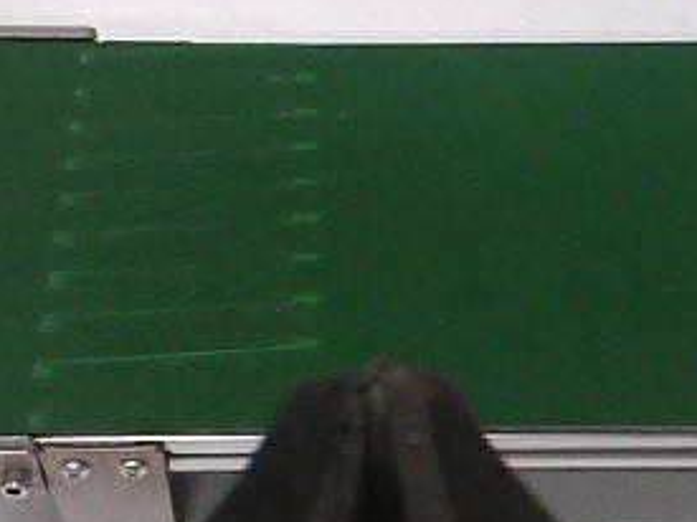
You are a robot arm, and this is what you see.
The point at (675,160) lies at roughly 39.8 cm from the camera.
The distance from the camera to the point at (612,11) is 53.1 cm.
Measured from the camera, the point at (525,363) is 35.5 cm away.
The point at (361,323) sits 36.2 cm from the camera.
